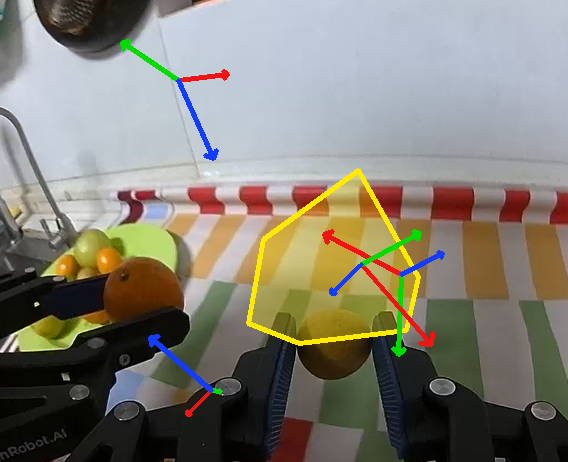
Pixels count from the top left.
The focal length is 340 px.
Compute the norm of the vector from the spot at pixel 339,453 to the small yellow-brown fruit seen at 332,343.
Approx. 4.5 inches
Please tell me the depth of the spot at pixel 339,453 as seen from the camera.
Approx. 6.9 inches
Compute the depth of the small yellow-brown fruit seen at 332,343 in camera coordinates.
Approx. 4.5 inches
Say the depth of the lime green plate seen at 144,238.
Approx. 15.4 inches
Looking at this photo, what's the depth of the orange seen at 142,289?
Approx. 5.7 inches
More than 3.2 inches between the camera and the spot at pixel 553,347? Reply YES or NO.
YES
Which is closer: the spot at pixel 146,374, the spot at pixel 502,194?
The spot at pixel 146,374
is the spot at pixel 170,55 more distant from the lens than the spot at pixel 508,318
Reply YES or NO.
YES
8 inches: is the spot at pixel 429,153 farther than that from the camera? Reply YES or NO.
YES
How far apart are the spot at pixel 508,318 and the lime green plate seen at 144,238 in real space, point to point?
Approx. 15.1 inches
